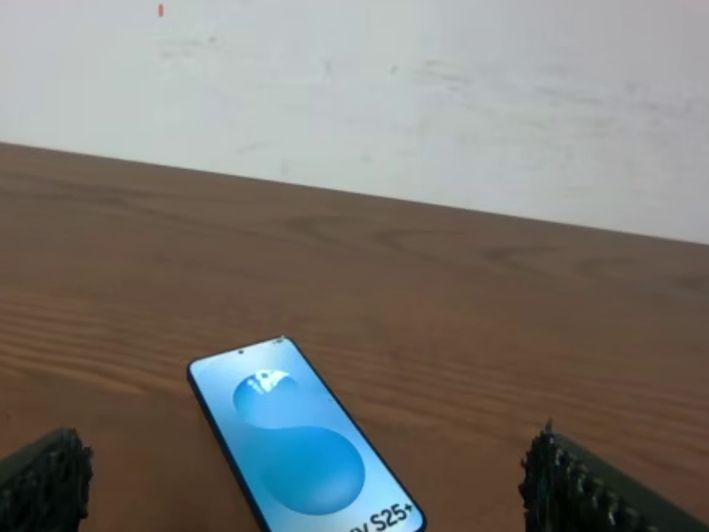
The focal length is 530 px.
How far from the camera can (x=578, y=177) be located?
0.608 m

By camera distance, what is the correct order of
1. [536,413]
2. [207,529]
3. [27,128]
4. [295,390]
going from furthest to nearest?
[27,128] > [536,413] > [295,390] > [207,529]

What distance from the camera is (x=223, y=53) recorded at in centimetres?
53.8

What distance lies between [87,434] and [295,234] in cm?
27.6

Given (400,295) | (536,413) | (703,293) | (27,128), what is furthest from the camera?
(27,128)

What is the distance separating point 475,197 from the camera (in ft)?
2.033

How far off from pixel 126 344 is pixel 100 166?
315 millimetres

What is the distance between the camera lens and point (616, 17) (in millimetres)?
526

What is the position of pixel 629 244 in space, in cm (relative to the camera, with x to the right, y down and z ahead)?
(30.4, -2.4, 61.5)

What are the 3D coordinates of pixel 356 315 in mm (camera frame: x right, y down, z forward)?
(0, 38, 414)

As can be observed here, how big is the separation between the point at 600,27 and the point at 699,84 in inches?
4.86

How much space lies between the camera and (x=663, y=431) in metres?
0.361

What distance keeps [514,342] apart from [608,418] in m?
0.082

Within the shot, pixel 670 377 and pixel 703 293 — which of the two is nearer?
pixel 670 377

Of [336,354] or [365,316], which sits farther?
[365,316]

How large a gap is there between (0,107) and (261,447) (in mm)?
527

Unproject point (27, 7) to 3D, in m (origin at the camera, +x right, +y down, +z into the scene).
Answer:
(-0.334, -0.264, 0.514)

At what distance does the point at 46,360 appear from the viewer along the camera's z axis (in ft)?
1.037

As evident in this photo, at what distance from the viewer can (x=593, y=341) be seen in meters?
0.438

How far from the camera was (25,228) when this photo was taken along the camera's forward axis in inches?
17.34

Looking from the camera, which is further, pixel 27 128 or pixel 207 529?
pixel 27 128

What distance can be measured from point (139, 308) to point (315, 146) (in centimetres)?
29.1

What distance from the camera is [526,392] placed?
14.60 inches
